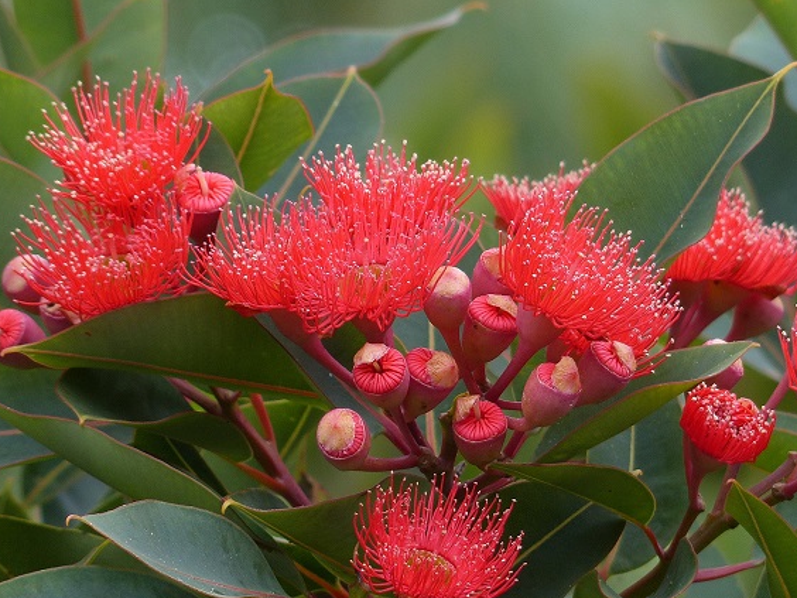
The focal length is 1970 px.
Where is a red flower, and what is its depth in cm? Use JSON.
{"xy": [585, 277], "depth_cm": 48.5}
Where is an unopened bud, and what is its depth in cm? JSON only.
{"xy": [478, 429], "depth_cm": 47.8}
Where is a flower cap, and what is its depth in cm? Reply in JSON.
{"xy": [434, 549], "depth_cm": 47.2}
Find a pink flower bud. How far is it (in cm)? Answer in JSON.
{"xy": [550, 392], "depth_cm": 47.9}
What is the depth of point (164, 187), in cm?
52.3
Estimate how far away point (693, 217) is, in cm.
52.5
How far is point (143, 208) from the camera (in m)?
0.51
